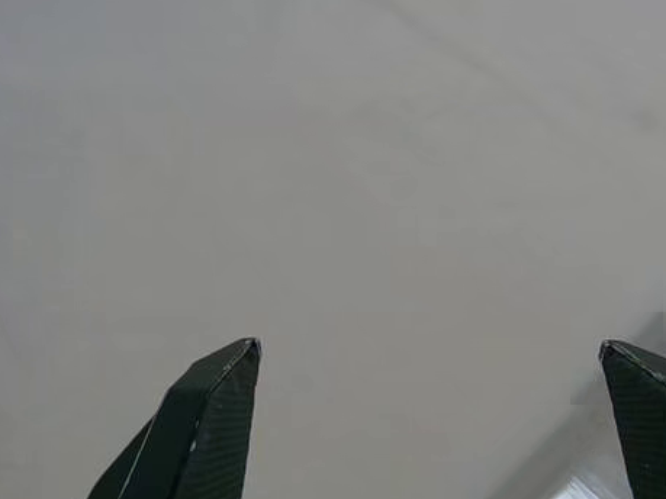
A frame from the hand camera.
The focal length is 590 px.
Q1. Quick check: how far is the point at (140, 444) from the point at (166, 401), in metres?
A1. 0.008 metres

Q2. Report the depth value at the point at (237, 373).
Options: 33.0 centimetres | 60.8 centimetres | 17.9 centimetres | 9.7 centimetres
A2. 9.7 centimetres

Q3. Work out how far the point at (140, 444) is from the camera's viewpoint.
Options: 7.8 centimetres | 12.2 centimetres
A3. 7.8 centimetres

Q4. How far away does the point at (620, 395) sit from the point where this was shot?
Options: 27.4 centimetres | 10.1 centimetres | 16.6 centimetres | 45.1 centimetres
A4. 10.1 centimetres

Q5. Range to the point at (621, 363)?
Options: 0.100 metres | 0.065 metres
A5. 0.100 metres

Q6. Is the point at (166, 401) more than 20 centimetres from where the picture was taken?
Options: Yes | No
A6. No

